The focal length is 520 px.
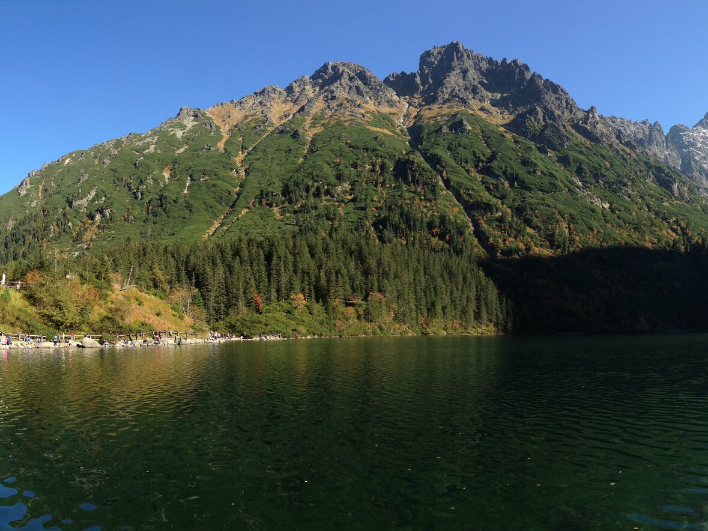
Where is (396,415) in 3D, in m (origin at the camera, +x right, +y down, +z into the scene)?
(2.41, 9.32, 32.79)

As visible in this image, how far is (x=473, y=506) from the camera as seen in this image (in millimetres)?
17716

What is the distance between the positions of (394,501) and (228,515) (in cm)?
556

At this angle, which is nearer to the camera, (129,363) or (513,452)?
(513,452)

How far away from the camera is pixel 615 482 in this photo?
21.0 metres

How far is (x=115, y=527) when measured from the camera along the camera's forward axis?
47.2ft

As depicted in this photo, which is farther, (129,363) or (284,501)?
(129,363)

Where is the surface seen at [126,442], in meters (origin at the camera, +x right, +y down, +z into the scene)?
(-11.23, 8.69, 24.17)

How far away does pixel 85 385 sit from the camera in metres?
41.9

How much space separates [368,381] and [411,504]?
106ft

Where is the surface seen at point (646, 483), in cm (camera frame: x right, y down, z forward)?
(1077, 819, 2102)

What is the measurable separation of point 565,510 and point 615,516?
1.38 meters

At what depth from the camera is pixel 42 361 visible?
61188mm

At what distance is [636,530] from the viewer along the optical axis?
16296 mm

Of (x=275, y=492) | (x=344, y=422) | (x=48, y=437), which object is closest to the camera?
(x=275, y=492)

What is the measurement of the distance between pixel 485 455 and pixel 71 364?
173ft

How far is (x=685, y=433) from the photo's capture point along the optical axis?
29949 millimetres

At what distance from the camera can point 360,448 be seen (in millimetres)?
24705

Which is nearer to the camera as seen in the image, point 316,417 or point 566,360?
point 316,417

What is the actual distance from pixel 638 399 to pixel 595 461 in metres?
19.9

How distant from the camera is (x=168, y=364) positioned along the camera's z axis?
6324 centimetres

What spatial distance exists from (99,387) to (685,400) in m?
45.3

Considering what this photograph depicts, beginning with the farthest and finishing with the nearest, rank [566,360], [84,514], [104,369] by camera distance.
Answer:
[566,360] → [104,369] → [84,514]
